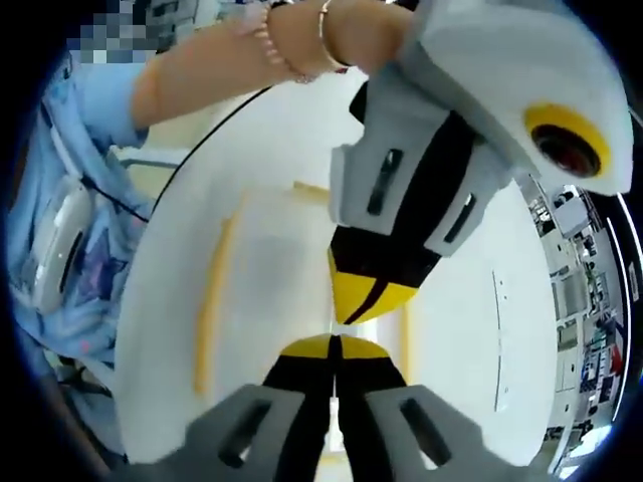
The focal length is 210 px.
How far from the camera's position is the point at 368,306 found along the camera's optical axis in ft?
0.370

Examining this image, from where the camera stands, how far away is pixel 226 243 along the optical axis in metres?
0.204

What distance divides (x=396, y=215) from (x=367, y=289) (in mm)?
40

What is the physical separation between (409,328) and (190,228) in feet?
0.922

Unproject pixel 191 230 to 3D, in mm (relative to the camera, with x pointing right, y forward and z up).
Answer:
(-155, 195, 15)

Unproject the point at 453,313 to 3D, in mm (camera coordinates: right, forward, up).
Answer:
(179, 266, -104)

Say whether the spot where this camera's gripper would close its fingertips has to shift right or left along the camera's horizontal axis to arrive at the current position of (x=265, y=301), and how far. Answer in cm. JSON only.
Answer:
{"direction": "left", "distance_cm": 7.7}

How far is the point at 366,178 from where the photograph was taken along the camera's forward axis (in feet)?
0.251

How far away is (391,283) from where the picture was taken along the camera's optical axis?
104 millimetres

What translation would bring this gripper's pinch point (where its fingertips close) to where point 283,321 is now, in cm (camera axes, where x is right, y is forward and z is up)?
(-5.9, 6.4, -2.0)

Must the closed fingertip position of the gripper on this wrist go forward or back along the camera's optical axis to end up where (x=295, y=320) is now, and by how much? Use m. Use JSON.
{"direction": "forward", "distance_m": 0.068}

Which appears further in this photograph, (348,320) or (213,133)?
(213,133)

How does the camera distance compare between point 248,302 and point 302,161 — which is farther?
point 302,161

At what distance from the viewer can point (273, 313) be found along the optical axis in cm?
19.2

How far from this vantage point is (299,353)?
0.087m

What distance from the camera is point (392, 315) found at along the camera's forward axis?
0.233 metres

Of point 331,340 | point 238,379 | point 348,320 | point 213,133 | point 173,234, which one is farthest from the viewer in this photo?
point 213,133

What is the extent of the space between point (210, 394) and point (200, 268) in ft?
0.415

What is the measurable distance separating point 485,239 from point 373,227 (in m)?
0.440

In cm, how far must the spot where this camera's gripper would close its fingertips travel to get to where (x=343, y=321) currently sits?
1.0

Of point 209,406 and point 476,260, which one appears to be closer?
point 209,406

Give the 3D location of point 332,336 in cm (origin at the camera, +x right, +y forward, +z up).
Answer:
(0.0, 10.7, -5.1)

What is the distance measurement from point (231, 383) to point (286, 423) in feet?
0.506

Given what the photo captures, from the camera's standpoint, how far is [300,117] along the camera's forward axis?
13.34 inches

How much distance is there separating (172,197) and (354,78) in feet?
2.151

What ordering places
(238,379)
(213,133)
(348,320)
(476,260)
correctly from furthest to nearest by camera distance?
(476,260) > (213,133) > (238,379) > (348,320)

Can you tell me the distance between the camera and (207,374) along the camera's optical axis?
14.3 centimetres
